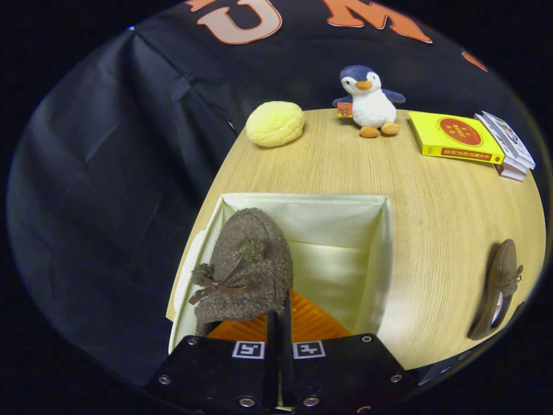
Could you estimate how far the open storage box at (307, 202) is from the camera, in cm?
19.0 centimetres
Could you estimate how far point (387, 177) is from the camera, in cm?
33.9 centimetres
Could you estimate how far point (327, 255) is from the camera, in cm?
26.5 centimetres
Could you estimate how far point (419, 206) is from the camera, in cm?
28.3 centimetres
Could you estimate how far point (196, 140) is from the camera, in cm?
78.7 centimetres
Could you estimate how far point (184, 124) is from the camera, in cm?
70.6 centimetres
